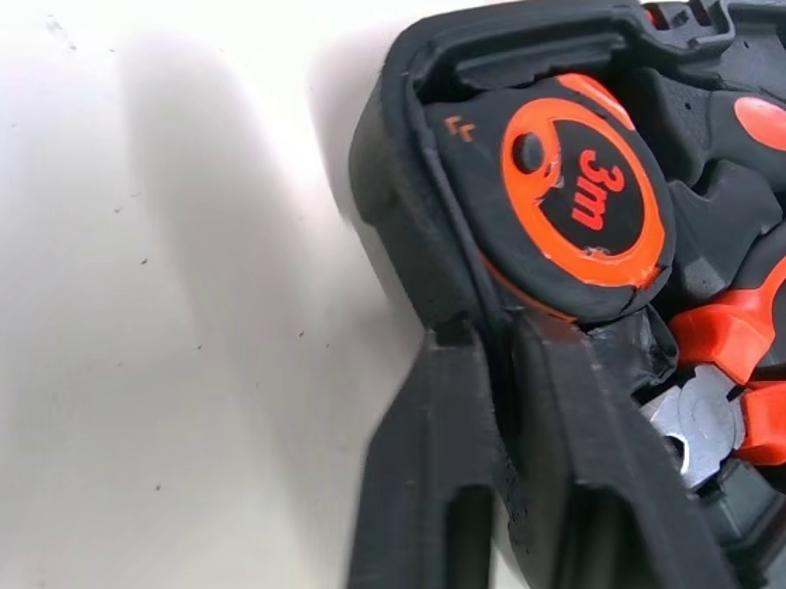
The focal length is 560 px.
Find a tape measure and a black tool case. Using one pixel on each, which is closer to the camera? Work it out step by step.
Tape measure: pixel (560, 187), depth: about 10.9 cm
Black tool case: pixel (520, 373), depth: about 8.5 cm
Compare the depths: 8.5 < 10.9
Closer: black tool case
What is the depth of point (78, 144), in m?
0.104
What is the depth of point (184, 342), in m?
0.104
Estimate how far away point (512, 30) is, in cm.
11.4
